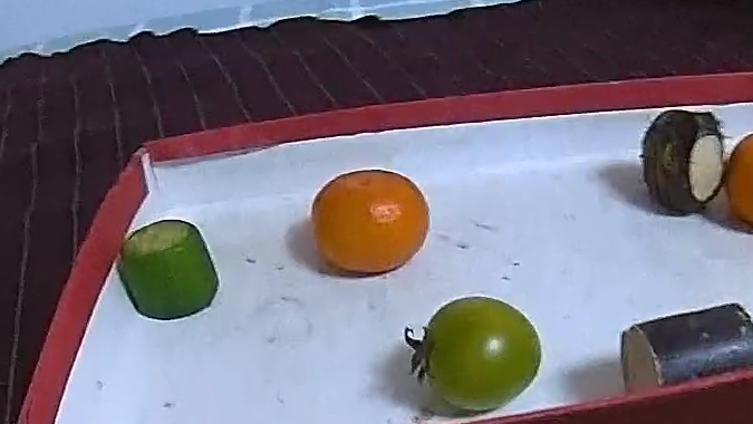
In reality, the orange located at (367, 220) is 4.3 cm wide.
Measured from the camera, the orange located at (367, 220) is 30.3 cm away.
